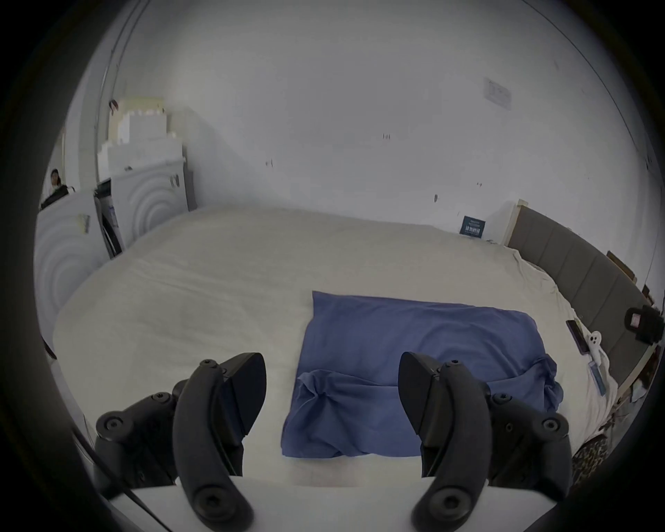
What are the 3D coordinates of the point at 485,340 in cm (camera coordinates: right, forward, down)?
(34.6, 33.7, 16.7)

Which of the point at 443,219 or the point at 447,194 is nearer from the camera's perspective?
the point at 447,194

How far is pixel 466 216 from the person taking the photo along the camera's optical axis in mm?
1000

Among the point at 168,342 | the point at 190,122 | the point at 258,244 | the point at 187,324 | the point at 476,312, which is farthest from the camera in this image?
the point at 190,122

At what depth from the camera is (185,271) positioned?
1.520 feet

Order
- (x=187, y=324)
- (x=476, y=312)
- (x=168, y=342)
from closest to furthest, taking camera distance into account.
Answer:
1. (x=168, y=342)
2. (x=187, y=324)
3. (x=476, y=312)

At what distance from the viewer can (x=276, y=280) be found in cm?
47.9

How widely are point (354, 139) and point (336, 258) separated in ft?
2.35

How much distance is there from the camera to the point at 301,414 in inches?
8.87

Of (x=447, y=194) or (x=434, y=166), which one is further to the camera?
(x=447, y=194)

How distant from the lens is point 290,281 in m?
0.48

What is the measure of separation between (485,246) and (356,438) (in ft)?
3.65

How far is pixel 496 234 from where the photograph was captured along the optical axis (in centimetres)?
100.7

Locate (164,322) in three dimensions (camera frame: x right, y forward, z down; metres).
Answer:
(-0.365, 0.310, 0.121)

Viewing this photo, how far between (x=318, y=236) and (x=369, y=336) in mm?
469

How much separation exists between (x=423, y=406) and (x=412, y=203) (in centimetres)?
111.6

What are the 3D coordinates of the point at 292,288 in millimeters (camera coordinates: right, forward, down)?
(-96, 461, 53)

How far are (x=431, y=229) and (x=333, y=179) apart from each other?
610 millimetres

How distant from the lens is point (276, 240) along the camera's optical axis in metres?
0.68

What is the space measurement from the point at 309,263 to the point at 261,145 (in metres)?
0.87

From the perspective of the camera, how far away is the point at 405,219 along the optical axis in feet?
3.51

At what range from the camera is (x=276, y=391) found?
9.92 inches
